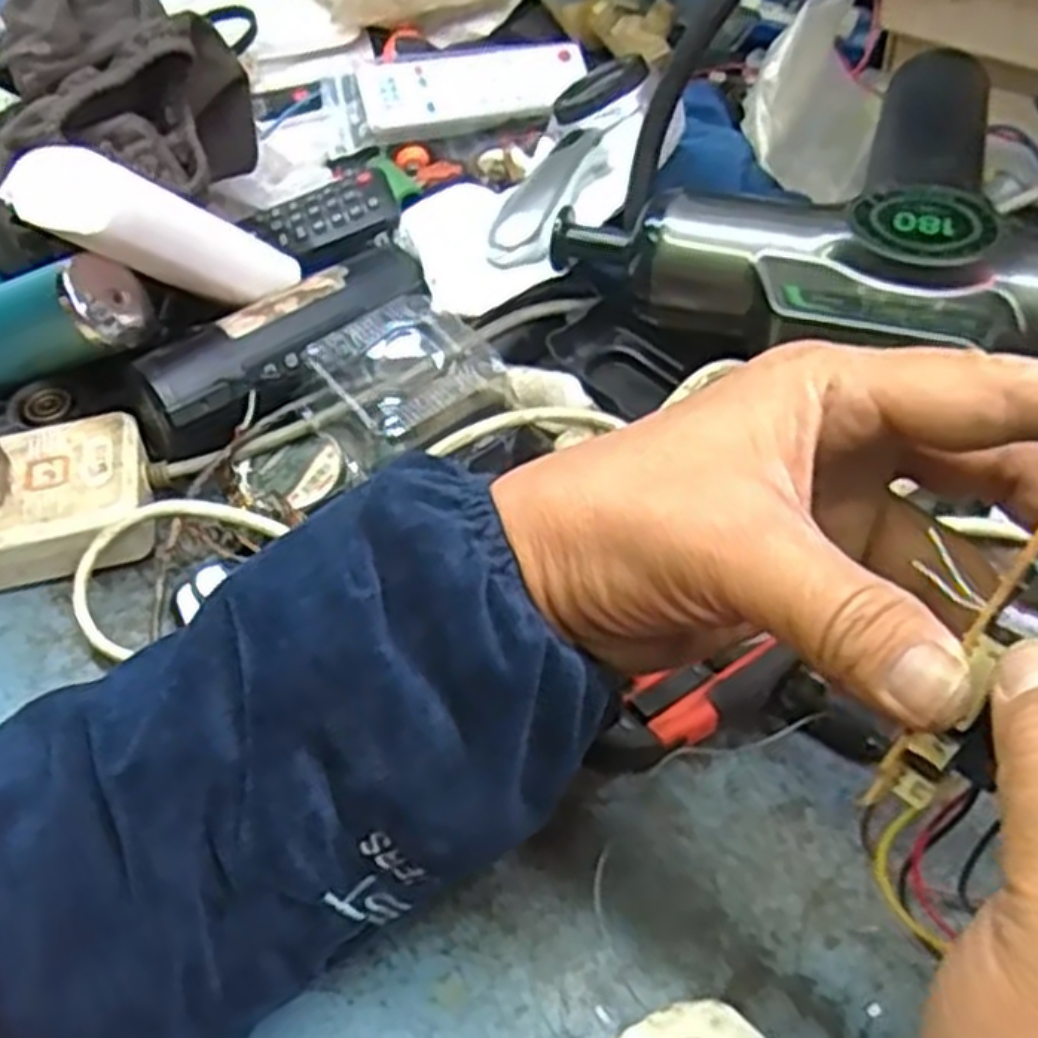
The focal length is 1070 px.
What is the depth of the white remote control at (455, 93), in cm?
64.5
